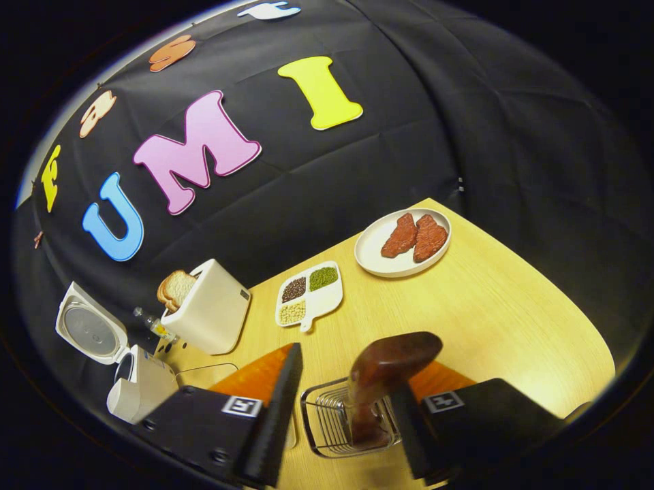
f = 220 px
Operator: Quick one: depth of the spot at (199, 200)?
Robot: I'd say 55.7 cm.
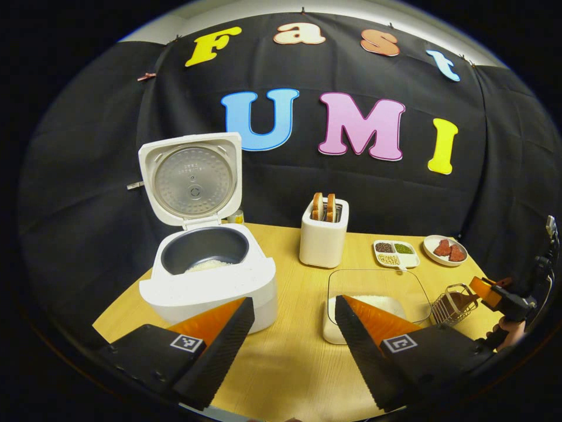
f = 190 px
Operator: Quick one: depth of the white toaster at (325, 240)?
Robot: I'd say 45.7 cm.
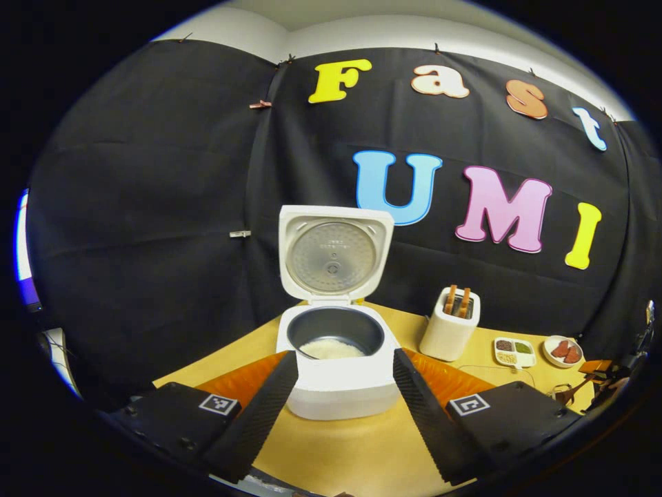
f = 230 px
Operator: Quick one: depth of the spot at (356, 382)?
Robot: I'd say 24.5 cm.
